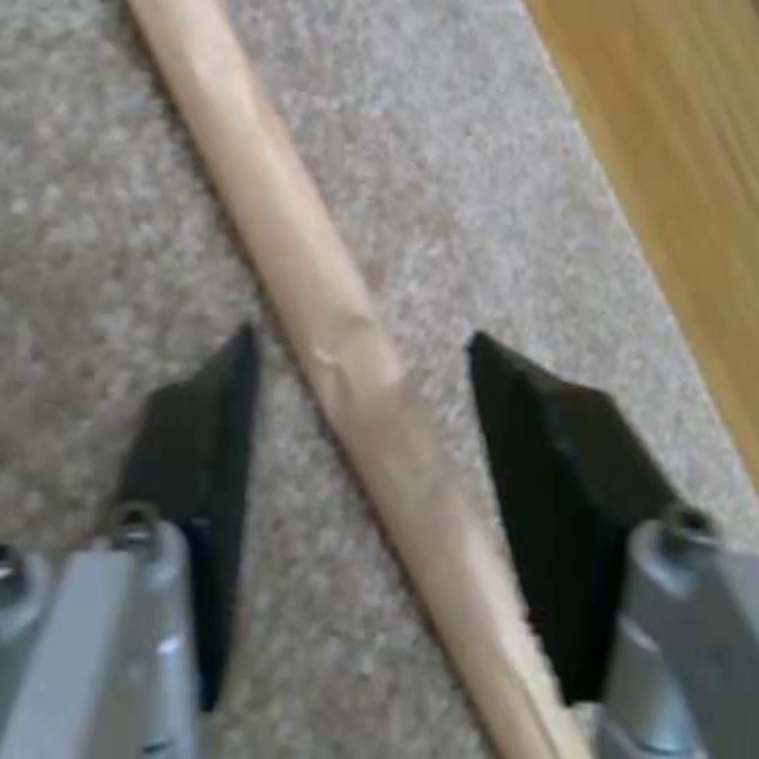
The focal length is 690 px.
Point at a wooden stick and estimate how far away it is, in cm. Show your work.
Pixel: (352, 366)
Opposite edges: (307, 379), (388, 338)
Apparent span = √((388 − 307)² + (379 − 338)²) = 91 px
True span ≈ 1.7 cm
Depth = focal length × true span / apparent span = 690 × 1.7 / 91 = 12.9 cm
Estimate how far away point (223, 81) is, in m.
0.131
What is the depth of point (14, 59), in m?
0.120
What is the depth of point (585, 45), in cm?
32.3
